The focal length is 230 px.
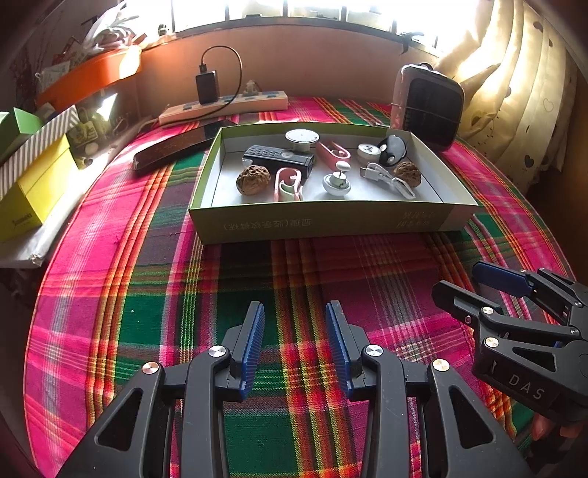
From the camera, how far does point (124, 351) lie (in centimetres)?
10.7

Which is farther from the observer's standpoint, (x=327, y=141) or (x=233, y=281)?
(x=327, y=141)

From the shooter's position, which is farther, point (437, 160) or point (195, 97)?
point (195, 97)

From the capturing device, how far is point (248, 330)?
0.091 m

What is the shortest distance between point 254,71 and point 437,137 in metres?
0.433

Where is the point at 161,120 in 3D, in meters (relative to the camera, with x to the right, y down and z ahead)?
(-0.256, -0.250, 0.329)

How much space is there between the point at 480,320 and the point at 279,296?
0.120 metres

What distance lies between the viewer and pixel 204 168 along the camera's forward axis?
16.4cm

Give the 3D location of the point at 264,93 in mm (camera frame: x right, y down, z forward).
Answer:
(-59, -313, 374)

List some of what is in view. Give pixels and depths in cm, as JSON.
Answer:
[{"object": "plaid-clothed bench", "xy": [294, 272], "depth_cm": 15.0}, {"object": "shallow green cardboard box", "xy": [323, 221], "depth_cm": 15.2}]

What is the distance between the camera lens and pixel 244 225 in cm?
14.7

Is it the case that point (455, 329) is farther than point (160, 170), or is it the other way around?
point (160, 170)

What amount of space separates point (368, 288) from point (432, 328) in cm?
5.4

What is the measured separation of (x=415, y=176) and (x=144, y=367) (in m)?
0.251

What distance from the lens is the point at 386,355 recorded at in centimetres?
7.4

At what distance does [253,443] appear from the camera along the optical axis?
0.084m

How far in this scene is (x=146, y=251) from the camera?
15.8 centimetres

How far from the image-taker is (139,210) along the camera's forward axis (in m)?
0.189
